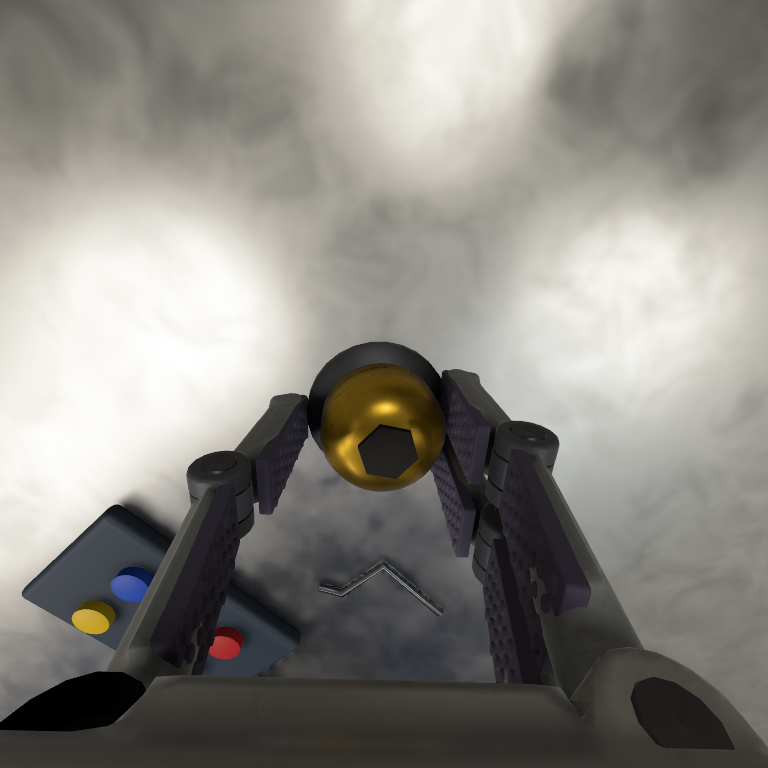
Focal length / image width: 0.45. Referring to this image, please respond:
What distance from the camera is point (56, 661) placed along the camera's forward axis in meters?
0.365

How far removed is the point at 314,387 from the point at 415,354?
0.131ft

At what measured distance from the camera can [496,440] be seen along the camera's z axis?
0.298ft

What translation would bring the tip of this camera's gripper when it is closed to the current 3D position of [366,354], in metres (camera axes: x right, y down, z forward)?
(-0.002, -0.031, 0.004)

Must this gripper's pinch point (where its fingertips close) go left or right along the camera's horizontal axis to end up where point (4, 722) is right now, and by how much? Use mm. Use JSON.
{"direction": "left", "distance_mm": 36}

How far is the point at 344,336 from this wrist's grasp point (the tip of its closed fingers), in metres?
0.135

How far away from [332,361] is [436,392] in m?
0.041

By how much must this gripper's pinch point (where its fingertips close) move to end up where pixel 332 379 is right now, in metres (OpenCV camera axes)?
(-0.015, -0.022, 0.005)

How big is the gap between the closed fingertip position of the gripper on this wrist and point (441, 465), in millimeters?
28

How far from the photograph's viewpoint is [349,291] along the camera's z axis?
241 mm

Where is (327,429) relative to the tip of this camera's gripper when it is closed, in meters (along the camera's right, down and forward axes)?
(-0.014, -0.005, -0.010)

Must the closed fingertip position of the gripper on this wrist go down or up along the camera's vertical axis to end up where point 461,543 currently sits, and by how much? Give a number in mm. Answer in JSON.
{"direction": "down", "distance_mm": 27}

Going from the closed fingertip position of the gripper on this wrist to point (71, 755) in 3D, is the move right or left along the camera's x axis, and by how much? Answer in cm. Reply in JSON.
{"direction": "left", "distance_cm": 2.0}

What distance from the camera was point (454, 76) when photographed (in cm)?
20.0

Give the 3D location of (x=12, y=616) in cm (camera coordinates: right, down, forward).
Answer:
(-34.9, 21.8, 34.2)

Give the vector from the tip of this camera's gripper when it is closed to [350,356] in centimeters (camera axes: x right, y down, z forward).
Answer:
(-0.8, -3.0, 0.4)

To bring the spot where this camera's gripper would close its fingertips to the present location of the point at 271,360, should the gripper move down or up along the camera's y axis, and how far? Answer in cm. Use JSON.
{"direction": "up", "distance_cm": 3.6}

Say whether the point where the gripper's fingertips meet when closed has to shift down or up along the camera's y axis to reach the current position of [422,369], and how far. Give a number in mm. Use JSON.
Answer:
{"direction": "up", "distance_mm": 25}

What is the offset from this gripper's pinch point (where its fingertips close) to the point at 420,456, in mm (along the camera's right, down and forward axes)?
(16, 4, -9)
